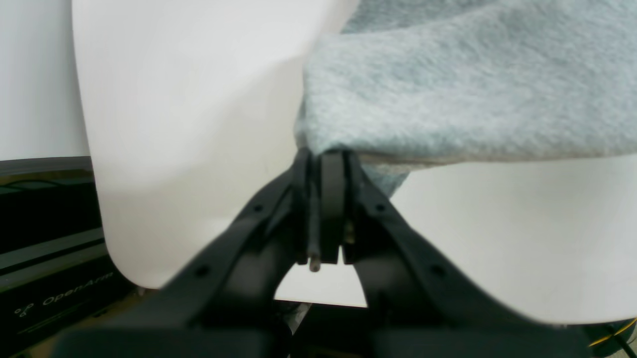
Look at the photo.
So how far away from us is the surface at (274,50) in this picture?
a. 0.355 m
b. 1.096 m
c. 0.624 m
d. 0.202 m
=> d
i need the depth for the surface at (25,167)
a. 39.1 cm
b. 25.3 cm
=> a
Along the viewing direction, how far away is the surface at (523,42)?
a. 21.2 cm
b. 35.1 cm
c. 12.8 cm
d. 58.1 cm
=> c
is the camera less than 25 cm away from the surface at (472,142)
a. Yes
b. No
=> a
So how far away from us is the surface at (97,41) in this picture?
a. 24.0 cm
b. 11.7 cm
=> a
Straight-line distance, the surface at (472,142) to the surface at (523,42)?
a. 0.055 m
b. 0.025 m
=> a
